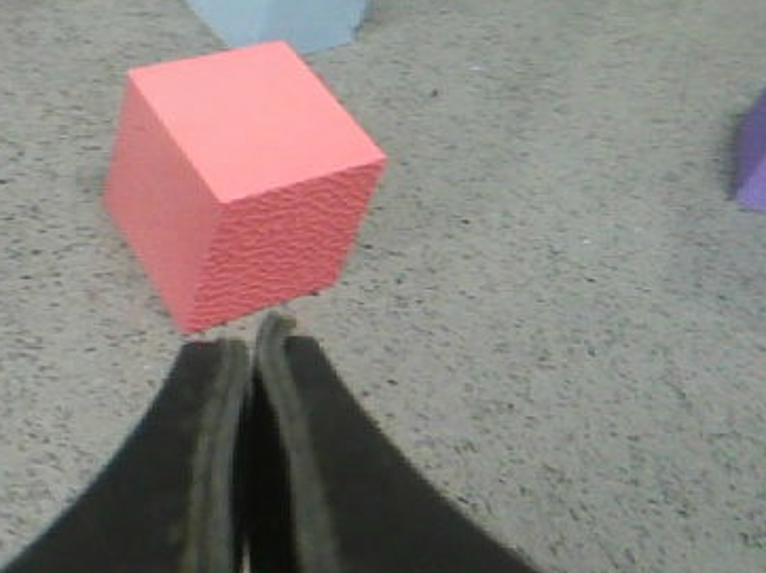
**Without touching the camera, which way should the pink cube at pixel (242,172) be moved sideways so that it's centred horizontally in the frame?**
right

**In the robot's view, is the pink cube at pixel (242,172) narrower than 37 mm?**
no

